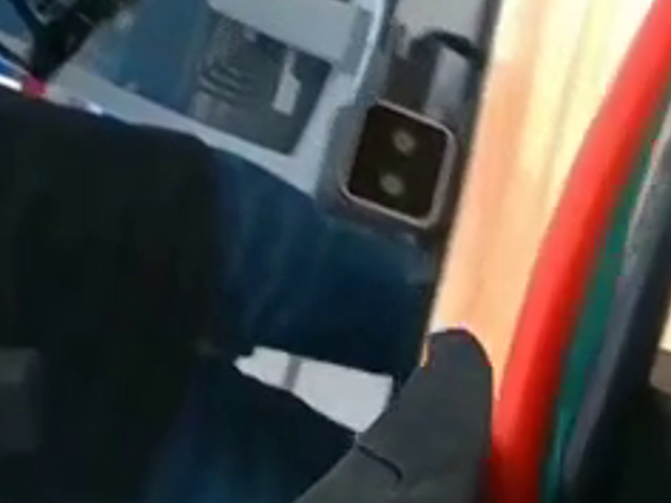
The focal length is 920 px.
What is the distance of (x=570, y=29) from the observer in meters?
0.341

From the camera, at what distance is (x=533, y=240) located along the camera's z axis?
0.323 meters

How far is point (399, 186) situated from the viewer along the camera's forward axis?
361 millimetres

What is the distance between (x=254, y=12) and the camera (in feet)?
4.818

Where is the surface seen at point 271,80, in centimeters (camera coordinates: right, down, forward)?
(-10.3, -28.8, 154.8)

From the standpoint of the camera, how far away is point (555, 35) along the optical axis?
1.146 ft

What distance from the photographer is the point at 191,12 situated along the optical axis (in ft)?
4.976

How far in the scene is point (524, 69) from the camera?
361 mm

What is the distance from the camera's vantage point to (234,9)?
1.463 m

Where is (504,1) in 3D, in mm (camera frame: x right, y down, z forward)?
(74, -110, 391)

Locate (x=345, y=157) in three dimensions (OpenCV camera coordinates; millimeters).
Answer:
(5, -36, 354)

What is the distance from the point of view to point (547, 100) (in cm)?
34.0

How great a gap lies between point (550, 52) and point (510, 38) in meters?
0.034
